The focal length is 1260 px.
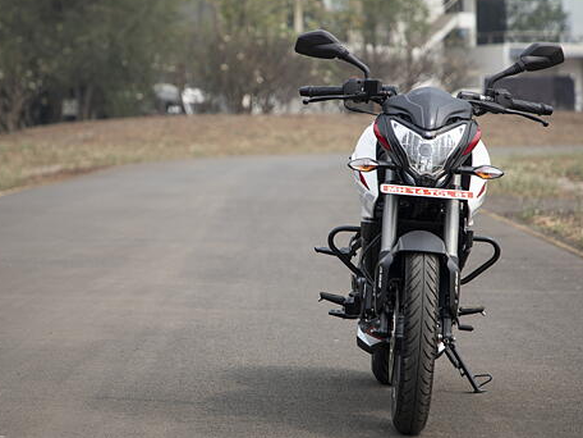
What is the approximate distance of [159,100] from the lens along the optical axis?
60.6 meters

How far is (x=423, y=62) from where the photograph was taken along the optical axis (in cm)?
5343

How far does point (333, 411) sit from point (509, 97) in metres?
1.80

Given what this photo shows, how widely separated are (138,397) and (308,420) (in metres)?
0.97

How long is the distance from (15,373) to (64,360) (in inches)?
16.5

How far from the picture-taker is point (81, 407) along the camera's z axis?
6.20m

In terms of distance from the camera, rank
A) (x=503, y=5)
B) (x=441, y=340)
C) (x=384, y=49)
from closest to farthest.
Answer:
1. (x=441, y=340)
2. (x=384, y=49)
3. (x=503, y=5)

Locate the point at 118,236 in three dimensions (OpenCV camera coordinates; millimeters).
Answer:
(-1930, 192, 14019)

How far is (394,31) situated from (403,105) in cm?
5804

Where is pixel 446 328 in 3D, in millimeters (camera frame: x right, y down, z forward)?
(714, 503, 5789)

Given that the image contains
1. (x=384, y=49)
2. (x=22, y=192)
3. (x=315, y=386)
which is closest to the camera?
(x=315, y=386)

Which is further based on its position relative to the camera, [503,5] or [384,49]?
[503,5]

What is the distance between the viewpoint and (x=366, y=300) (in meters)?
6.13

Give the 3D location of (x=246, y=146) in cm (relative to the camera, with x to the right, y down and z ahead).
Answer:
(-150, -239, 4166)

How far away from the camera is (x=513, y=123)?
154 ft

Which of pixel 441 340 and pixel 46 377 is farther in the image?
pixel 46 377

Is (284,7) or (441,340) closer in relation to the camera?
(441,340)

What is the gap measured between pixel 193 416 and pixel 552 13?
73691 mm

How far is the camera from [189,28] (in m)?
55.4

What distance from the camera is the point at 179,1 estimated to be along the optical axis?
52.5 meters

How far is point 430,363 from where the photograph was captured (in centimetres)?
549

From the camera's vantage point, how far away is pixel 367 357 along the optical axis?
749 cm

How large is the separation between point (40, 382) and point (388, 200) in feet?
7.31
